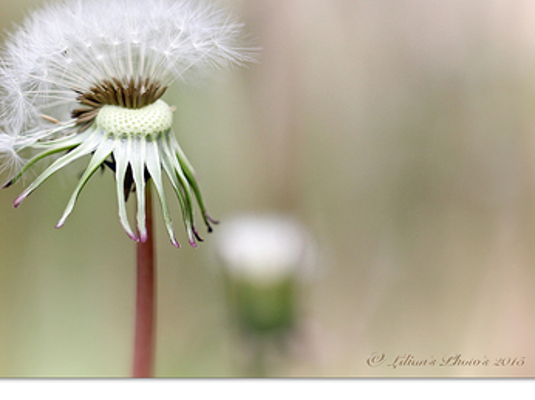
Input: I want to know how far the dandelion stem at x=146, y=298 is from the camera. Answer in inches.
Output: 5 in
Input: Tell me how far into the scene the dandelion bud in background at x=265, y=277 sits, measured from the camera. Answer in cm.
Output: 14 cm
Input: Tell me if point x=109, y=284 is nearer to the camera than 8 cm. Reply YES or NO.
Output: NO
